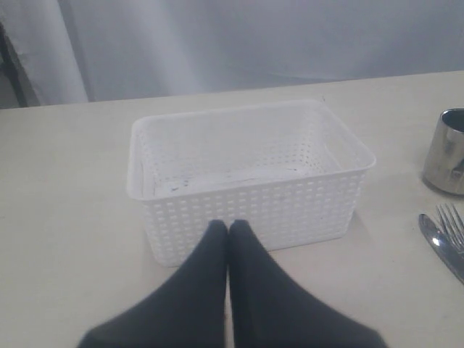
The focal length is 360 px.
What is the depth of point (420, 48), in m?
0.797
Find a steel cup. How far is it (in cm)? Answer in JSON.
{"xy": [448, 151], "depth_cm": 38.1}
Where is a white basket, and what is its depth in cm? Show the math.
Pixel: (246, 203)
Edges: (128, 195), (370, 168)
Size in pixels = √((370 − 128)² + (195 − 168)²) = 244 px
Real size ≈ 20.0 cm
Distance from the camera = focal length × real size / size in pixels = 360 × 20.0 / 244 = 29.5 cm
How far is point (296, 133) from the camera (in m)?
0.437
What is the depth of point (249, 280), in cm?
7.7
